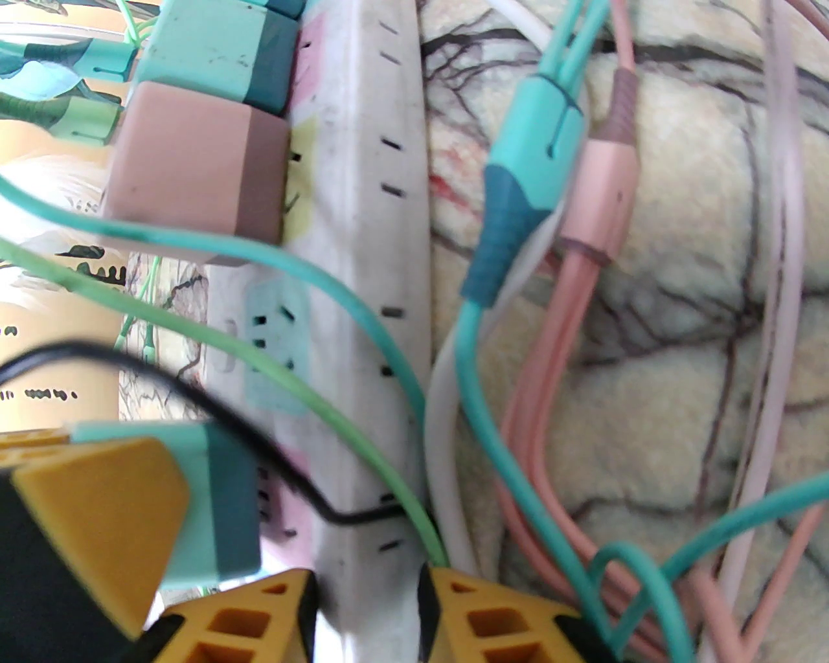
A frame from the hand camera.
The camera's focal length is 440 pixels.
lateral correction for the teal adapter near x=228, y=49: left
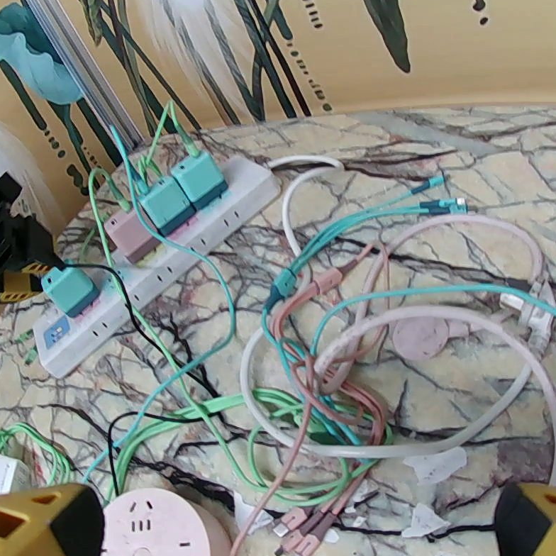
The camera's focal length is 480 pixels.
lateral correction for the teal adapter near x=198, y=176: left
